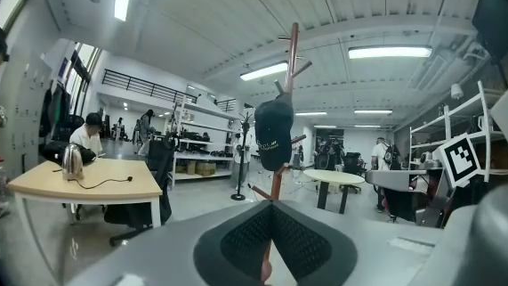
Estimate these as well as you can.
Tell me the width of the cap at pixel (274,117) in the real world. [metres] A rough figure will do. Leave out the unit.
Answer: 0.11
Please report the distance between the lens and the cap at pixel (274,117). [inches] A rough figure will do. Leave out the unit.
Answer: 15
